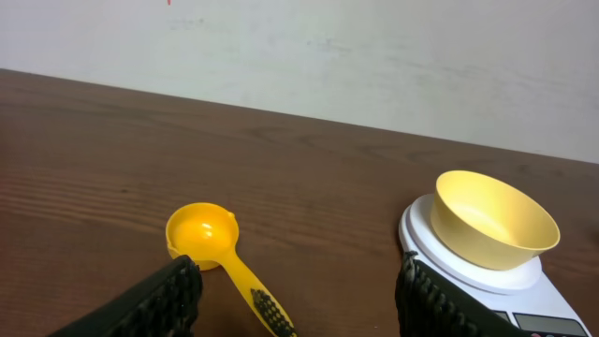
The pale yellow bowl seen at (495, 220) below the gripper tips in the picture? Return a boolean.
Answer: False.
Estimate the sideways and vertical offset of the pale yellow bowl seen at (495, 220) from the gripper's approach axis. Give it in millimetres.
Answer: In gripper coordinates, pointing the fingers straight at the pale yellow bowl seen at (495, 220) calls for a shift of 225 millimetres right and 136 millimetres down.
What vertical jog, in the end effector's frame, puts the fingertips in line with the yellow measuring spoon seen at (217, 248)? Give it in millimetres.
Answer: In the gripper frame, the vertical correction needed to align with the yellow measuring spoon seen at (217, 248) is 120 millimetres down.
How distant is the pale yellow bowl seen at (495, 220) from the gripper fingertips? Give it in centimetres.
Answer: It's 34.2 centimetres.
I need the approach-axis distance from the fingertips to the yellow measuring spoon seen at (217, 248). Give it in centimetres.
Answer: It's 15.1 centimetres.
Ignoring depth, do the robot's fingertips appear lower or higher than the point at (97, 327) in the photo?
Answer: The robot's fingertips are higher in the photo.
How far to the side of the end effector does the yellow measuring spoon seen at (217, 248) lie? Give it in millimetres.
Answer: 78 millimetres left to line up with the yellow measuring spoon seen at (217, 248).
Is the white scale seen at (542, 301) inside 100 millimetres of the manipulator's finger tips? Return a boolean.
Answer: false
